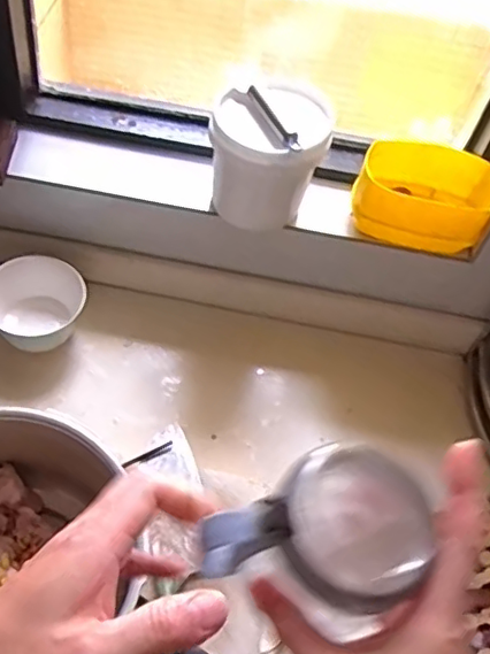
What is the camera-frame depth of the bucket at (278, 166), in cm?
74.0
